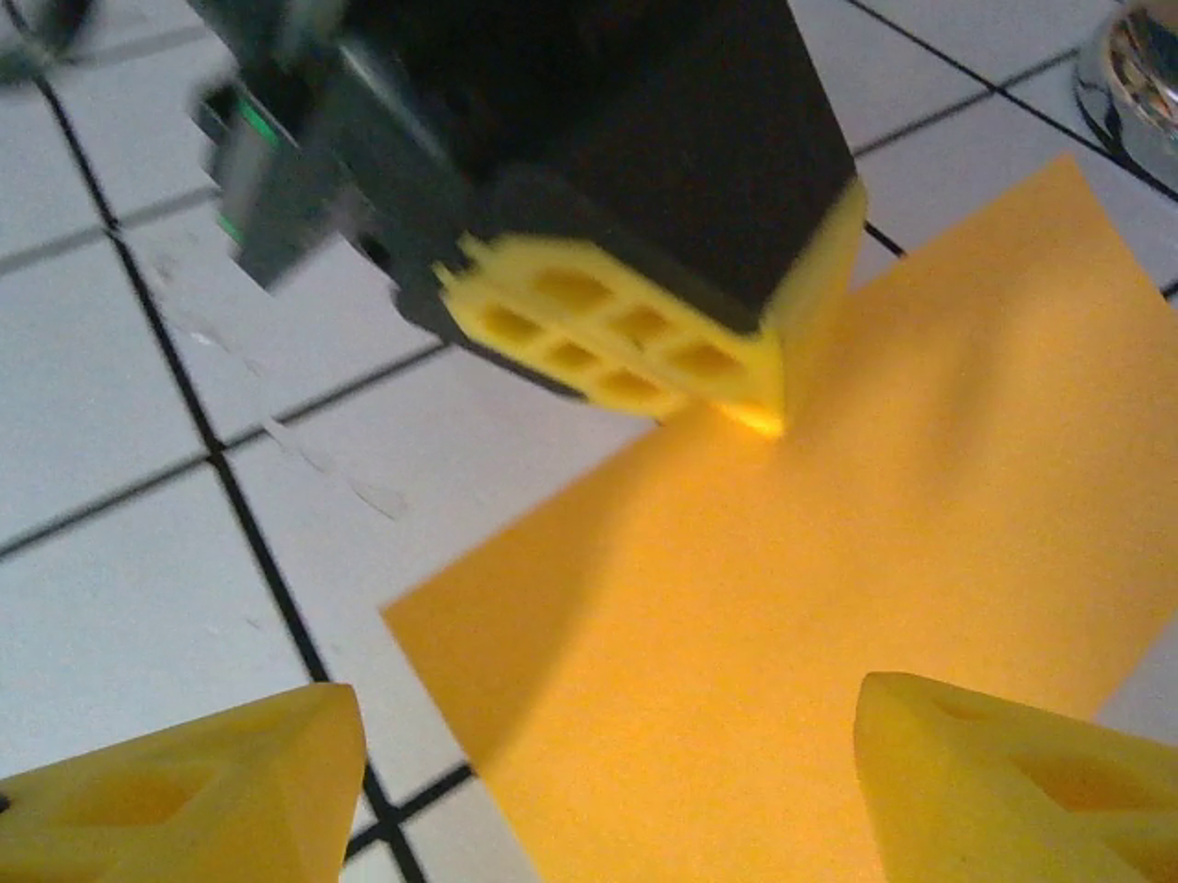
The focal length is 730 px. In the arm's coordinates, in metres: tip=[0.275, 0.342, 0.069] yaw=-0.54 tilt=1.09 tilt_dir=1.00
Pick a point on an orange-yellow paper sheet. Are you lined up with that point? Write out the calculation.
Orange-yellow paper sheet: at (645, 661)
Spot straight below the gripper: (591, 801)
Gap right in the picture ≈ 0.012 m
Gap up in the picture ≈ 0.027 m
Picture right, in the arm's axes = (cos(yaw), sin(yaw)) = (cos(-0.54), sin(-0.54)) = (0.858, -0.514)
Picture up, in the arm's axes = (-sin(yaw), cos(yaw)) = (0.514, 0.858)
Move = gap right · picture right + gap up · picture up = 0.012 · (0.858, -0.514) + 0.027 · (0.514, 0.858) = (0.024, 0.017) m
New position = tip + move = (0.275, 0.342) + (0.024, 0.017) = (0.299, 0.359) m
Distance to move = √(0.024² + 0.017²) = 0.029 m
Lined up (within 0.02 m)? 0.029 ≥ 0.02, so no
